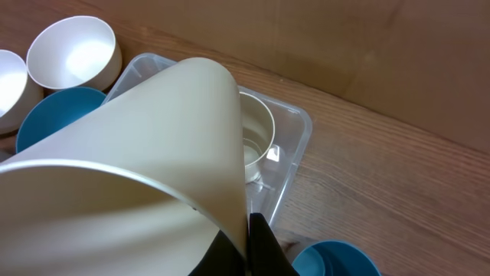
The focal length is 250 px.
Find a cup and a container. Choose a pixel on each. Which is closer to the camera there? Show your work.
Cup: at (73, 54), depth: about 53.0 cm
Container: at (268, 188), depth: about 42.0 cm
Compare the depths: 42.0 < 53.0
Closer to the camera: container
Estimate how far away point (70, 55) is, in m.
0.527
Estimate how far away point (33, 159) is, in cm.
5.9
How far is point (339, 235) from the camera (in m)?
0.390
